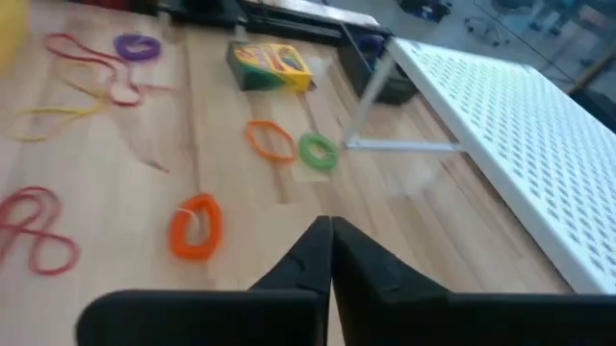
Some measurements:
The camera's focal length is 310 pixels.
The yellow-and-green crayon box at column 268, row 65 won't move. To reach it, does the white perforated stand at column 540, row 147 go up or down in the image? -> up
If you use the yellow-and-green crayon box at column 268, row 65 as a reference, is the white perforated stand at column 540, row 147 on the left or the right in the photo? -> right
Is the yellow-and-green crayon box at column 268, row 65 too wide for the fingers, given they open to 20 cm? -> no
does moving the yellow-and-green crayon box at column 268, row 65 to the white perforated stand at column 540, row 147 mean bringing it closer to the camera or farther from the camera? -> closer
